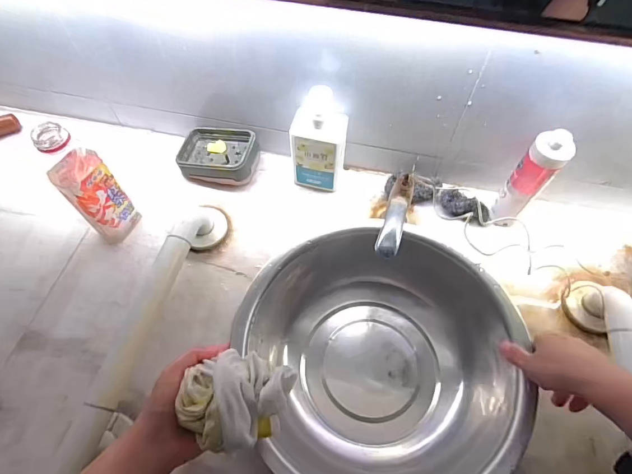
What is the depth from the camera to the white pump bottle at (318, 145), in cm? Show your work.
Edges: (324, 85), (311, 188)
Physical size parallel to the image plane ~ 16.5 cm
Size in the image = sqrt((324 - 311)**2 + (188 - 85)**2) = 104 px
Focal length ~ 370 px
Distance from the camera = focal length * physical size / size in the image = 370 * 16.5 / 104 = 58.7 cm
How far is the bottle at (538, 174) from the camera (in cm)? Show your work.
Edges: (571, 132), (491, 218)
Physical size parallel to the image plane ~ 17.2 cm
Size in the image = sqrt((571 - 491)**2 + (218 - 132)**2) = 117 px
Distance from the camera = focal length * physical size / size in the image = 370 * 17.2 / 117 = 54.4 cm
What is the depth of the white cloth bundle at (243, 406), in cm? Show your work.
Edges: (175, 399), (287, 399)
Physical size parallel to the image plane ~ 10.4 cm
Size in the image = 287 - 175 = 112 px
Distance from the camera = focal length * physical size / size in the image = 370 * 10.4 / 112 = 34.4 cm
